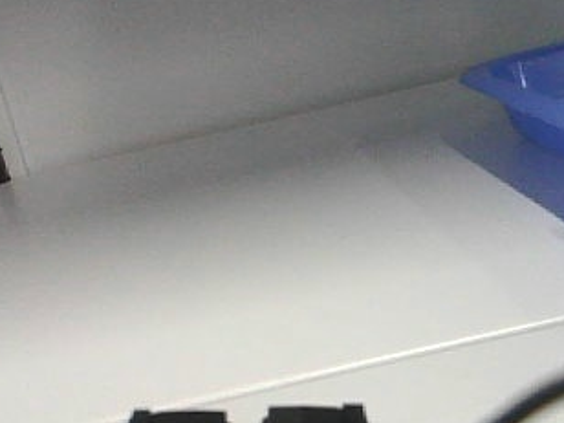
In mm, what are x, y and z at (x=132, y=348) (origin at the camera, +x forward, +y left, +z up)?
(275, 46, -42)

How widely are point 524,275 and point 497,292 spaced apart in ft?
0.043

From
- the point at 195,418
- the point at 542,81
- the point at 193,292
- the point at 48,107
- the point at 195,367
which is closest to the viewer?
the point at 195,418

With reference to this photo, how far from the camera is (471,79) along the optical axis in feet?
1.340

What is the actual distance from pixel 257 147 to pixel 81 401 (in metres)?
0.275

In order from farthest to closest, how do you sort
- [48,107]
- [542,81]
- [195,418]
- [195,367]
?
[48,107] → [542,81] → [195,367] → [195,418]

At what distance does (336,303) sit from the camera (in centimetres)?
28.0

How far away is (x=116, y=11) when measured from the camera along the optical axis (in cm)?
54.2

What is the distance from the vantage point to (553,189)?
0.338 meters

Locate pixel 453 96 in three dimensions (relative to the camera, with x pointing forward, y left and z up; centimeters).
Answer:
(52.5, -9.8, 6.6)

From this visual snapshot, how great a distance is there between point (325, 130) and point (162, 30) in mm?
124

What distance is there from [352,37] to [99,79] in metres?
0.158

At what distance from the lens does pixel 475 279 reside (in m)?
0.277

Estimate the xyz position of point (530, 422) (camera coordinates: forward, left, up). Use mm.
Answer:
(199, -54, -46)

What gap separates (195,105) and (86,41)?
0.076 m

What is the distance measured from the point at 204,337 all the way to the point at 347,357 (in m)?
0.052

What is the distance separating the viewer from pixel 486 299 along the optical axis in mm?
262

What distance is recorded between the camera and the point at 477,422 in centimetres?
20.5

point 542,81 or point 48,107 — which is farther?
point 48,107

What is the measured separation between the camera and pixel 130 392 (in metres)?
0.246

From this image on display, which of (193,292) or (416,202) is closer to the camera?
(193,292)

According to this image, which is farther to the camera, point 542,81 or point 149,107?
point 149,107

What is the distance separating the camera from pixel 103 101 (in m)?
0.556
